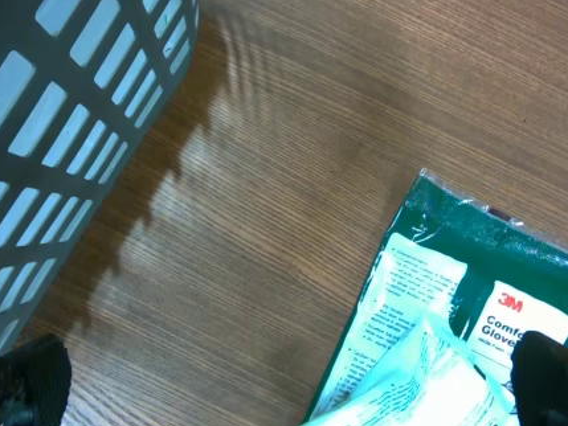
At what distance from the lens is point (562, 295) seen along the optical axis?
0.890ft

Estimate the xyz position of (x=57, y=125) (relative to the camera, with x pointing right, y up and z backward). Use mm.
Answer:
(-81, 32, -155)

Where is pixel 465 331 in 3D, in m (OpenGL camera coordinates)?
(0.113, -0.074, -0.265)

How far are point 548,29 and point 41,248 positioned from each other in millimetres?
350

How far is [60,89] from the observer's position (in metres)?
0.14

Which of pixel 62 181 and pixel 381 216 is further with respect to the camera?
pixel 381 216

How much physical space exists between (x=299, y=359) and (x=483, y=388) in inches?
4.23

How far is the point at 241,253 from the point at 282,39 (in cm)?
14.9

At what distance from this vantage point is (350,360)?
265 millimetres

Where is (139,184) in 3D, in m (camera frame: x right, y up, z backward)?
(-0.094, 0.019, -0.283)

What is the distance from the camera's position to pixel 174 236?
0.918ft

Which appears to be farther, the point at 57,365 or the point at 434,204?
the point at 434,204

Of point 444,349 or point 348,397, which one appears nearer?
point 444,349

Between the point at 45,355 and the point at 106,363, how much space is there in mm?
214

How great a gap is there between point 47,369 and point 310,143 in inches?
9.01

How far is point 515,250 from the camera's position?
0.901ft

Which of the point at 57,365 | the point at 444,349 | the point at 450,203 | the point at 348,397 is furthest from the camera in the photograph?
the point at 450,203

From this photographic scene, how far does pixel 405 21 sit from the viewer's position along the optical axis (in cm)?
29.7

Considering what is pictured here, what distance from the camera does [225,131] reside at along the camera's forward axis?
0.941ft

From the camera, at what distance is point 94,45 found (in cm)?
14.9

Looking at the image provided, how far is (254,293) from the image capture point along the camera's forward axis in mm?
277

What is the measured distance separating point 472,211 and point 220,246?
16.7cm

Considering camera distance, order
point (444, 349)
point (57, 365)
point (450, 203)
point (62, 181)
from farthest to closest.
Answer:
point (450, 203), point (444, 349), point (62, 181), point (57, 365)
